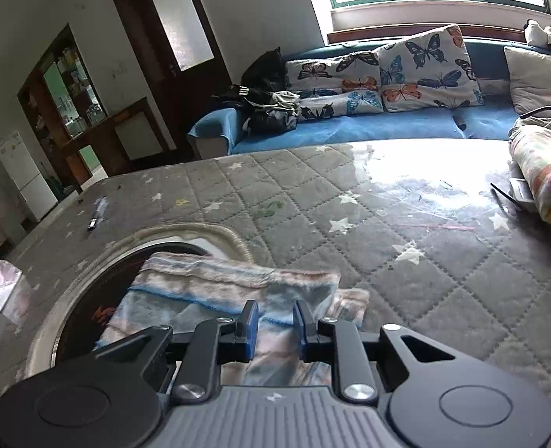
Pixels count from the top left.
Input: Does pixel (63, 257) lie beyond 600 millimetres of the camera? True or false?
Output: false
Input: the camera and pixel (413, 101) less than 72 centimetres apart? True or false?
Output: false
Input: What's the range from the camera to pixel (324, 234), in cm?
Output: 26.4 centimetres
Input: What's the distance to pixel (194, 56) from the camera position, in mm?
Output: 2374 millimetres
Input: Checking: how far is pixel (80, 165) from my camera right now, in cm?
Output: 371.3 centimetres
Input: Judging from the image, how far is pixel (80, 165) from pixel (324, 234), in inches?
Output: 187.4 inches
